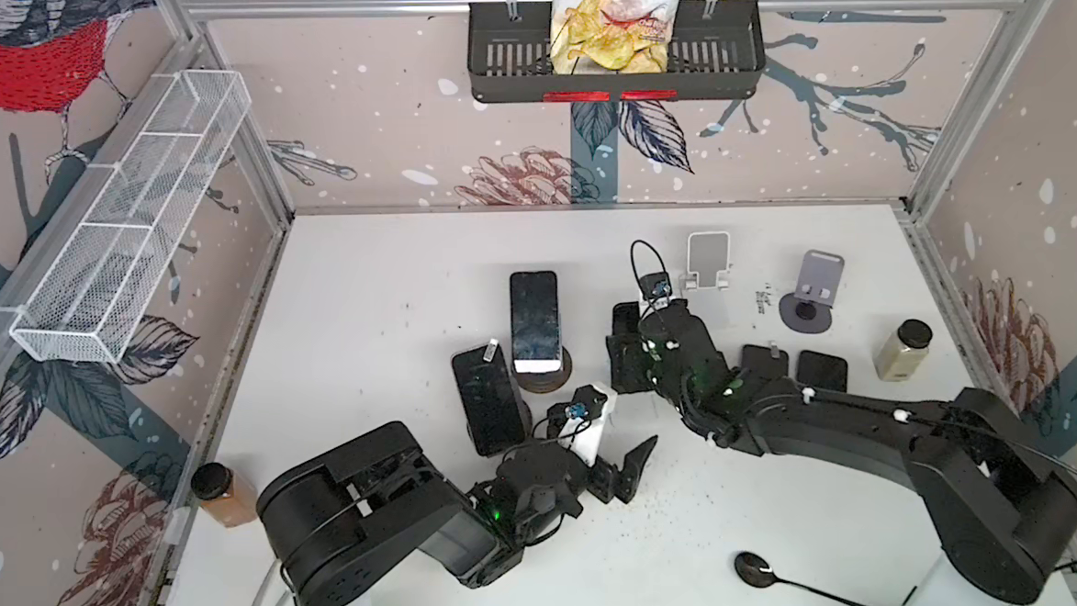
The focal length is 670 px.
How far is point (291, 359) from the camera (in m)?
1.047
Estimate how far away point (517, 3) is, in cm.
92.0
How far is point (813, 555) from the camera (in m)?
0.838
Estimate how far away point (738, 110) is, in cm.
114.2
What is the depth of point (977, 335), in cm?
110.5
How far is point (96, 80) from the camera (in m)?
0.819
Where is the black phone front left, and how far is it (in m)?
(491, 406), 0.897 m
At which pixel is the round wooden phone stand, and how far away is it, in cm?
(549, 380), 98.1 cm
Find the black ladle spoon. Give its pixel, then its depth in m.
(754, 570), 0.812 m
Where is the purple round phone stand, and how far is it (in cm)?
(819, 277), 102.5 cm
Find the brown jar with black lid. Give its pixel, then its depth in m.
(210, 486), 0.800 m
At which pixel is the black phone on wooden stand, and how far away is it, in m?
(534, 296), 0.962 m
